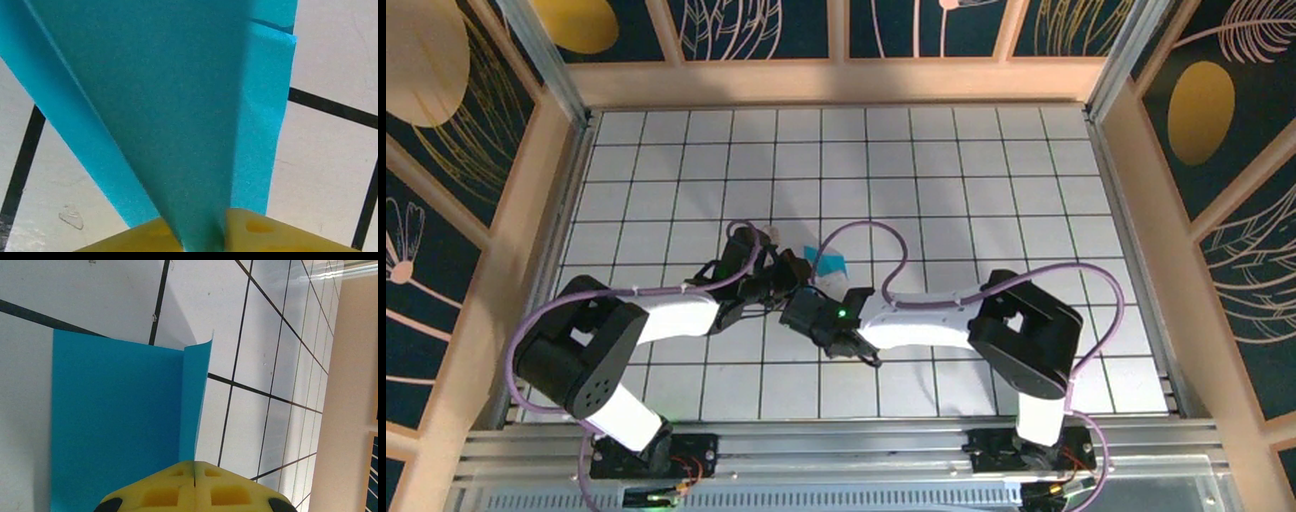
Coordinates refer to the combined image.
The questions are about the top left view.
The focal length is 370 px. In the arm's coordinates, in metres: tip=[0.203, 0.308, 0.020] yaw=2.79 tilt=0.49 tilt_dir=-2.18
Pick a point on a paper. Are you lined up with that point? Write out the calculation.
Paper: at (145, 25)
Where the gripper would land: (201, 216)
Error right in the picture ≈ -0.015 m
Error up in the picture ≈ 0.052 m
Picture right, in the arm's axes = (cos(yaw), sin(yaw)) = (cos(2.79), sin(2.79)) = (-0.939, 0.344)
Picture up, in the arm's axes = (-sin(yaw), cos(yaw)) = (-0.344, -0.939)
Move = error right × picture right + error up × picture up = -0.015 × (-0.939, 0.344) + 0.052 × (-0.344, -0.939) = (-0.004, -0.054) m
Target = tip + move = (0.203, 0.308) + (-0.004, -0.054) = (0.199, 0.254) m
Length of the move = √((-0.004)² + (-0.054)²) = 0.054 m
Lined up (within 0.02 m)? 0.054 ≥ 0.02, so no
